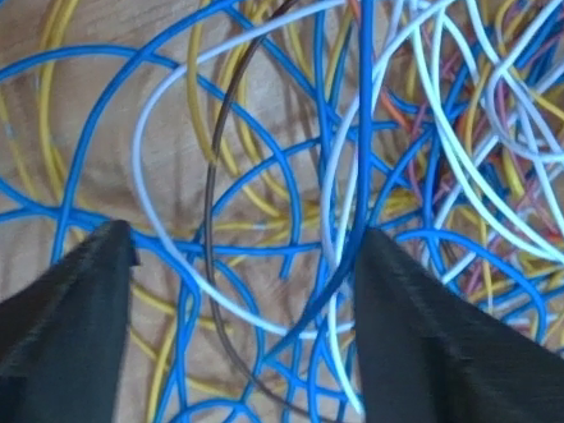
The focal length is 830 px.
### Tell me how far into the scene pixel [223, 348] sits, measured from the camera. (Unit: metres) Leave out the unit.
0.222

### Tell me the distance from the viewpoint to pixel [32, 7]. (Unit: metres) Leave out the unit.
0.171

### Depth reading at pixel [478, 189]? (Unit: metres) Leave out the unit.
0.204

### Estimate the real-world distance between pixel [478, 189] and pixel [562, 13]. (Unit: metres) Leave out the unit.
0.046

